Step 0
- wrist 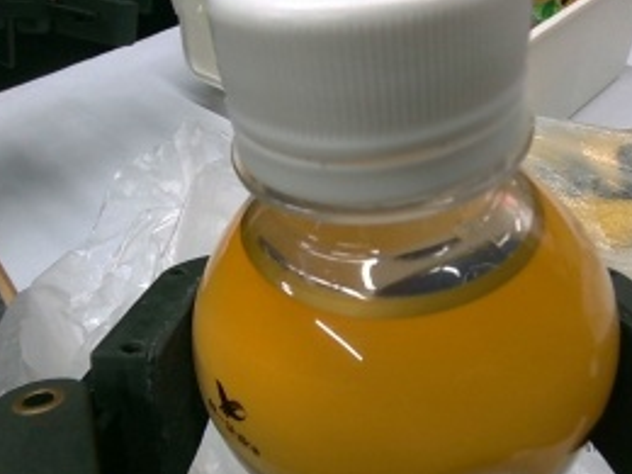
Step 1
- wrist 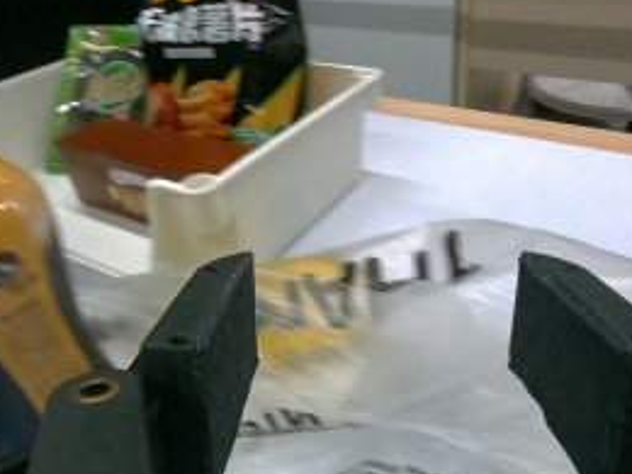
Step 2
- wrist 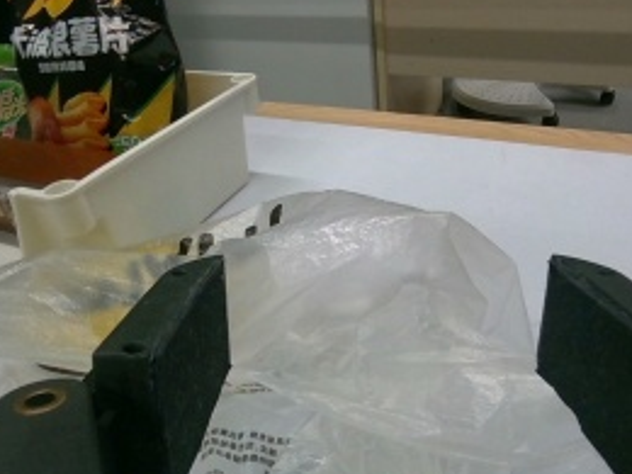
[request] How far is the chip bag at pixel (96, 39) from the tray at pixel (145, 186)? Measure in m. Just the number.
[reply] 0.113
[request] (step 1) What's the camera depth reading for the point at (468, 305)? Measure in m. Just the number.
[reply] 0.156
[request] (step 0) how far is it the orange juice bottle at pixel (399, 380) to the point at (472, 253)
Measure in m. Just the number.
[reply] 0.018
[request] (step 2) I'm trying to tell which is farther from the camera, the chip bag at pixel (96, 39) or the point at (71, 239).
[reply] chip bag at pixel (96, 39)
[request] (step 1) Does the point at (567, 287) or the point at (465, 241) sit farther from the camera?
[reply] point at (465, 241)
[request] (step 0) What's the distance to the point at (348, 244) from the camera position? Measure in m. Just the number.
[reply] 0.063
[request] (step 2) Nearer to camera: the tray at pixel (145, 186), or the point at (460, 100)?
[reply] tray at pixel (145, 186)
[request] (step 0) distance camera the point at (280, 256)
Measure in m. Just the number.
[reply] 0.068
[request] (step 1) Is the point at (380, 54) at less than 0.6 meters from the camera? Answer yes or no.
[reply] no
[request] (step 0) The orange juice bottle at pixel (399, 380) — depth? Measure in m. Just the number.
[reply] 0.059
